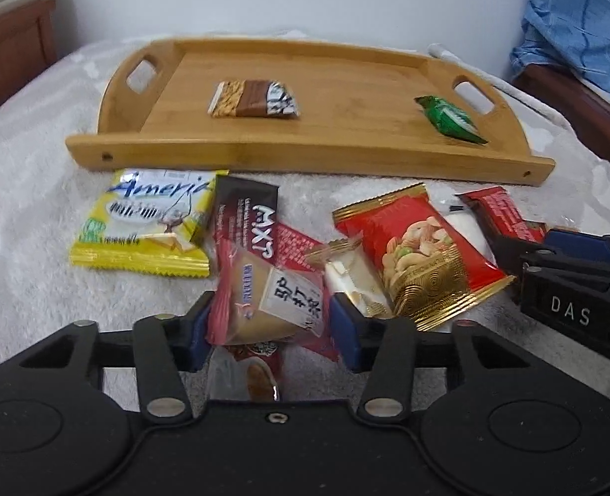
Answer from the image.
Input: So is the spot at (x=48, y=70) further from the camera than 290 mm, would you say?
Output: yes
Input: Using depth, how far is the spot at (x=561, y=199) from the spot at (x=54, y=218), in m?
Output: Just about 0.399 m.
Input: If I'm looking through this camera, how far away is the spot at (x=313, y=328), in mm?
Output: Estimated at 152 mm.
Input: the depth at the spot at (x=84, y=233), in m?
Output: 0.168 m, roughly.
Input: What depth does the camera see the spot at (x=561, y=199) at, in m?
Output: About 0.273 m from the camera.
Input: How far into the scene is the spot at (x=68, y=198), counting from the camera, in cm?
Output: I'd estimate 21.0 cm.
